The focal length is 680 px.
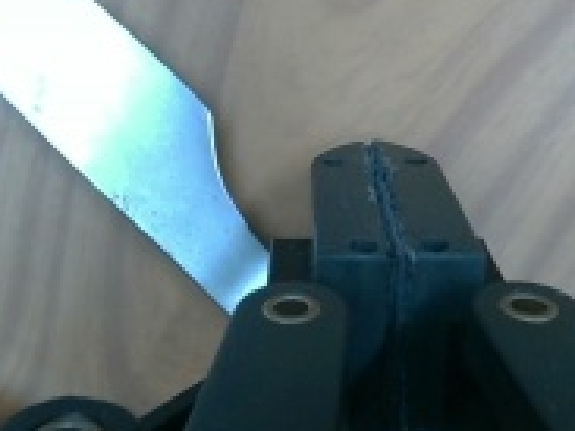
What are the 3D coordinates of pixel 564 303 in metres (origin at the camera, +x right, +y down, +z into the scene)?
(0.031, 0.010, 0.074)

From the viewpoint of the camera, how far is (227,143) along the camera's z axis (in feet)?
0.364

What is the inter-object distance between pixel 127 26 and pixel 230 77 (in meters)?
0.018

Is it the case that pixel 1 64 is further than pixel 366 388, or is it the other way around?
pixel 1 64

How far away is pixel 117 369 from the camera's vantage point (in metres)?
0.112

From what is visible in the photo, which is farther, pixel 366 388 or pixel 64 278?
pixel 64 278

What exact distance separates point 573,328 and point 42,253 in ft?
0.267

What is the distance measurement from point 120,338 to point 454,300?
58mm

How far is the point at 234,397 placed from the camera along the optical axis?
0.061 m

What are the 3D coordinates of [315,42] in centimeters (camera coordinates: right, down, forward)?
(0.5, -2.8, 11.0)

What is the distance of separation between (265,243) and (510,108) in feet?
0.149

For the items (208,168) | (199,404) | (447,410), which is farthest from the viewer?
(208,168)

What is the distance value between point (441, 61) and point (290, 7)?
0.026 meters

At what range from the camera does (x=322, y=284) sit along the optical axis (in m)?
0.078

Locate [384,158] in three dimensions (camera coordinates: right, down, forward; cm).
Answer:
(1.5, -0.9, 10.5)

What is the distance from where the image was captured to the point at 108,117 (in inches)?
4.37

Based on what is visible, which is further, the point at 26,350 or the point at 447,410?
the point at 26,350

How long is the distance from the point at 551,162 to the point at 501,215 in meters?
0.012

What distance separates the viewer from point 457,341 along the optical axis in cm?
7.8

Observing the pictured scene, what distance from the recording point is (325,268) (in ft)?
0.255

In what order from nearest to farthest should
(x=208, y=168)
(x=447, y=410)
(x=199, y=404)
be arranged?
(x=199, y=404), (x=447, y=410), (x=208, y=168)

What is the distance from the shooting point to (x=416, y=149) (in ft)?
0.361

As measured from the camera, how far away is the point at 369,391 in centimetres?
8.2
